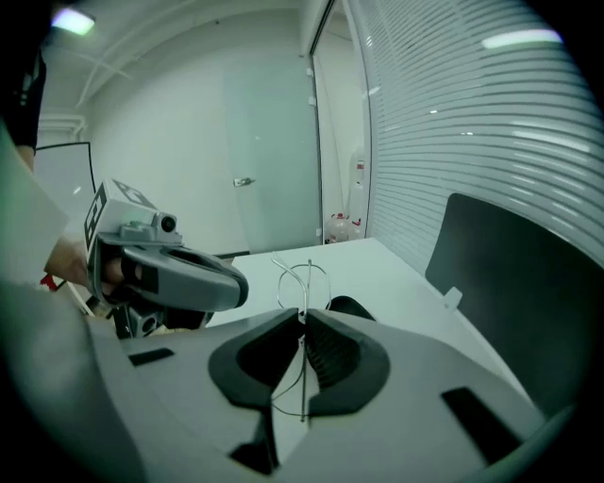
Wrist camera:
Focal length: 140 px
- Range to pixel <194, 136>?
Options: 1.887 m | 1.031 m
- 1.031 m
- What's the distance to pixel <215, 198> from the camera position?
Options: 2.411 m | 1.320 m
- 1.320 m
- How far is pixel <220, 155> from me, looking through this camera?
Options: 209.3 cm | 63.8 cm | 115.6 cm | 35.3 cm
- 115.6 cm
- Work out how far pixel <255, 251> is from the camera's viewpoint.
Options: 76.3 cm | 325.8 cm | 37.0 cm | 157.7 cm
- 157.7 cm
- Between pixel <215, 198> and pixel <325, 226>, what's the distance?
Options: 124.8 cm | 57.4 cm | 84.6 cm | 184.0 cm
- 124.8 cm
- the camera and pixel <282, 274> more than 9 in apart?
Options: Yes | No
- Yes
